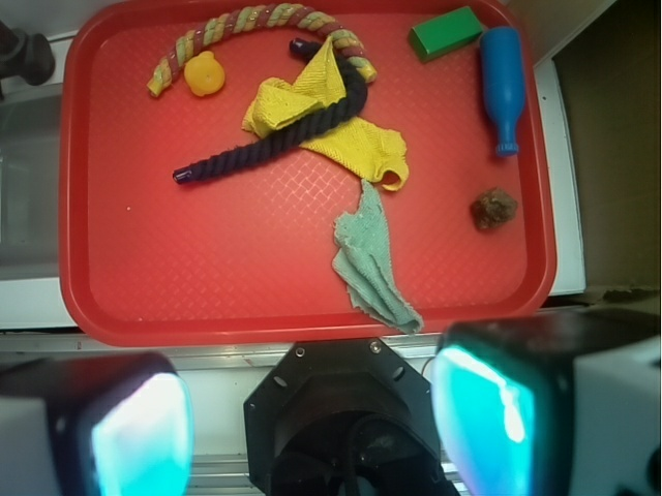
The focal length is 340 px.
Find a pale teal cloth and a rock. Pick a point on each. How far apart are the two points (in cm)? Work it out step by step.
Pale teal cloth: pixel (371, 264), depth ≈ 25.2 cm
Rock: pixel (495, 207), depth ≈ 26.1 cm
Difference in the image plane ≈ 10.8 cm
Depth difference = 26.1 − 25.2 = 0.9 cm
Straight-line distance = √(difference in the image plane² + depth difference²) = √(10.8² + 0.9²) = 10.8 cm
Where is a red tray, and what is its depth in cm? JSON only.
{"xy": [260, 300], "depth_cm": 27.7}
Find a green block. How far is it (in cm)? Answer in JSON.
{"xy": [445, 31], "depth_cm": 28.6}
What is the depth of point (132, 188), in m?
0.279
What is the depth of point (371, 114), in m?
0.291
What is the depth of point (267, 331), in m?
0.263
